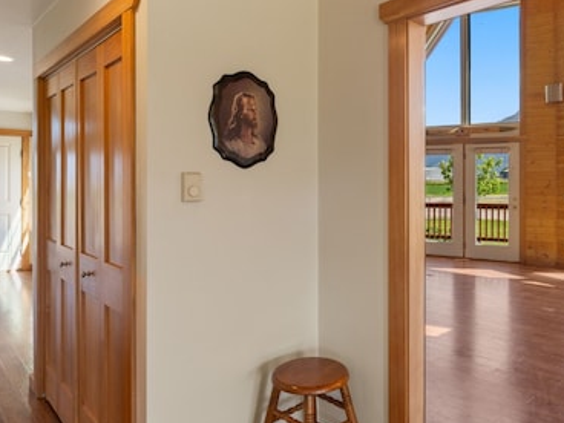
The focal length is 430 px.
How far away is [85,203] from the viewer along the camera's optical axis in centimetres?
242

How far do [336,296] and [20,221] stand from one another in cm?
678

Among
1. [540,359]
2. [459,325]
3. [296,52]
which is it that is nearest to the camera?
[296,52]

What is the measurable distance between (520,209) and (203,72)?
6.75m

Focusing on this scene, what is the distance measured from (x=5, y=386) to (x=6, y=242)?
4.66m

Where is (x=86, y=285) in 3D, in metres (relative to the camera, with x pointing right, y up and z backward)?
(-0.96, -0.36, -2.37)

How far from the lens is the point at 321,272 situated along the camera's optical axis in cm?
224

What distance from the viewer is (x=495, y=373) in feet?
10.2

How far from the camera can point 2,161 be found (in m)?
7.25

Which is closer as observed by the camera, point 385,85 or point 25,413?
point 385,85

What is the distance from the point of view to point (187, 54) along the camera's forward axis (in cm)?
177

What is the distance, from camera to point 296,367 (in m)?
1.97

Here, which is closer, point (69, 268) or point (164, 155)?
point (164, 155)

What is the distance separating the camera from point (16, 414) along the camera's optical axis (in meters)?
3.00

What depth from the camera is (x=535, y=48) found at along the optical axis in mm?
6514

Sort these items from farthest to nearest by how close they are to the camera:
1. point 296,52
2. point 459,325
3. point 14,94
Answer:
point 14,94 > point 459,325 > point 296,52

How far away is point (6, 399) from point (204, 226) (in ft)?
7.47

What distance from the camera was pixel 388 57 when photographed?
1.81 m

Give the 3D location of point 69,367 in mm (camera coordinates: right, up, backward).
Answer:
(-1157, -855, -2687)

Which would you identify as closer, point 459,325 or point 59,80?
point 59,80

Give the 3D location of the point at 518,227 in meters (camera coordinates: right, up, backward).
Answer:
(4.04, -0.28, -6.97)

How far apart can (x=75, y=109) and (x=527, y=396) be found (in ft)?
10.6

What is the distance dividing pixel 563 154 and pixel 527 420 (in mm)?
5336
